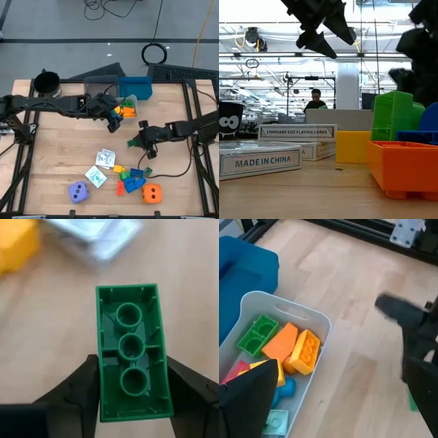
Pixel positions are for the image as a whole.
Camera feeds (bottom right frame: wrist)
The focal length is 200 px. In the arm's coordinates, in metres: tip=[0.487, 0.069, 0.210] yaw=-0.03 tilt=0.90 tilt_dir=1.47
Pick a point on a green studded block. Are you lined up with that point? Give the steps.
Green studded block: at (258, 334)
Where the gripper would land if it went straight down: (315, 418)
Gap right in the image ≈ -0.092 m
Gap up in the image ≈ 0.111 m
Image right, in the arm's axes = (cos(yaw), sin(yaw)) = (cos(-0.03), sin(-0.03)) = (1.000, -0.030)
Image up, in the arm's axes = (-sin(yaw), cos(yaw)) = (0.030, 1.000)
Move = gap right · image right + gap up · image up = -0.092 · (1.000, -0.030) + 0.111 · (0.030, 1.000) = (-0.089, 0.114) m
Target = tip + move = (0.487, 0.069) + (-0.089, 0.114) = (0.398, 0.183) m
Distance to move = √((-0.089)² + 0.114²) = 0.145 m
Lined up (within 0.02 m)? 0.145 ≥ 0.02, so no
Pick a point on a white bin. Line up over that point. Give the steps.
White bin: at (308, 316)
Where the gripper would land if it went straight down: (315, 418)
Gap right in the image ≈ -0.018 m
Gap up in the image ≈ 0.129 m
Image right, in the arm's axes = (cos(yaw), sin(yaw)) = (cos(-0.03), sin(-0.03)) = (1.000, -0.030)
Image up, in the arm's axes = (-sin(yaw), cos(yaw)) = (0.030, 1.000)
Move = gap right · image right + gap up · image up = -0.018 · (1.000, -0.030) + 0.129 · (0.030, 1.000) = (-0.014, 0.130) m
Target = tip + move = (0.487, 0.069) + (-0.014, 0.130) = (0.473, 0.199) m
Distance to move = √((-0.014)² + 0.130²) = 0.131 m
Lined up before the move (within 0.02 m)? 0.131 ≥ 0.02, so no
